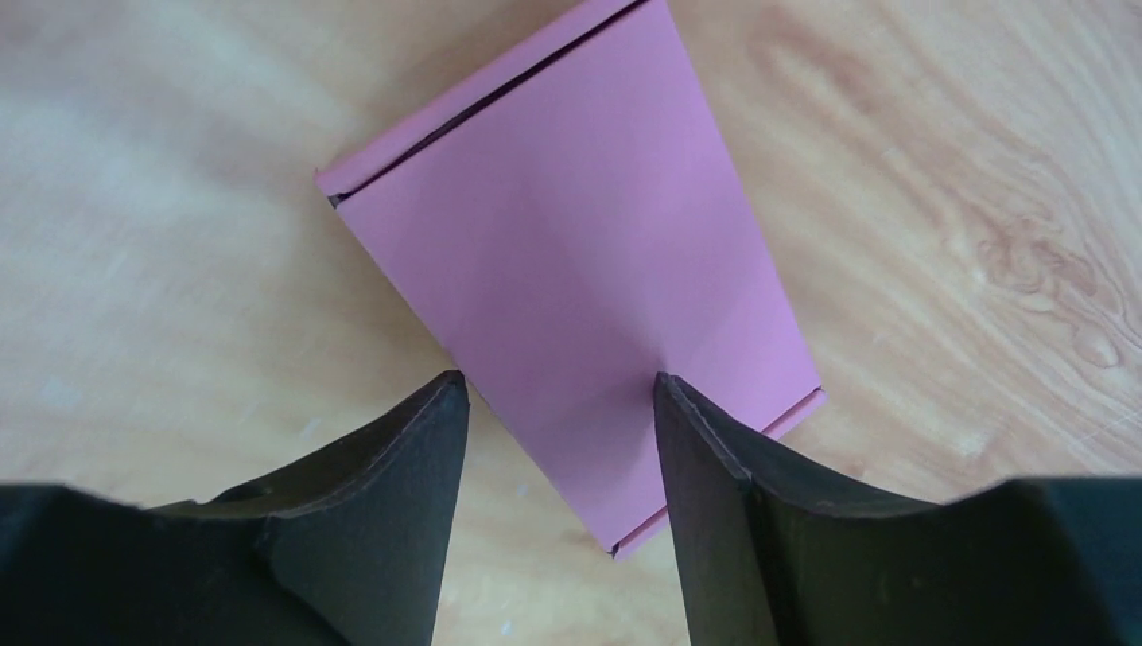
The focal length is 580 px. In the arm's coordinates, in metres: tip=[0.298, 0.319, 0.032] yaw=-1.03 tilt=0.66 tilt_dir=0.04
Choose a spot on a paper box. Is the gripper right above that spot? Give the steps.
Paper box: pixel (579, 257)
Going straight down, the gripper lands at: (542, 389)
Gap right in the image ≈ 0.007 m
Gap up in the image ≈ 0.035 m
Image right, in the arm's axes = (cos(yaw), sin(yaw)) = (cos(-1.03), sin(-1.03)) = (0.515, -0.857)
Image up, in the arm's axes = (-sin(yaw), cos(yaw)) = (0.857, 0.515)
Move = gap right · image right + gap up · image up = 0.007 · (0.515, -0.857) + 0.035 · (0.857, 0.515) = (0.034, 0.012) m
Target = tip + move = (0.298, 0.319) + (0.034, 0.012) = (0.332, 0.331) m
Distance to move = √(0.034² + 0.012²) = 0.036 m
Lined up (within 0.02 m)? 0.036 ≥ 0.02, so no
